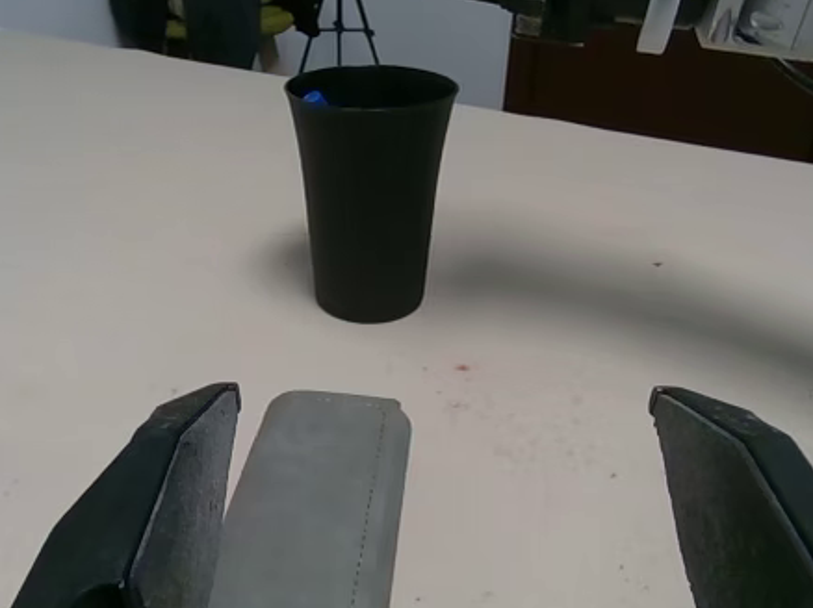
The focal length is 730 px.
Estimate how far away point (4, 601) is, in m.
0.236
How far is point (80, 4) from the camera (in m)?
1.602
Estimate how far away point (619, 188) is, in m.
0.540
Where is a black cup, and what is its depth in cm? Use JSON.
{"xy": [372, 130], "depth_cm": 31.5}
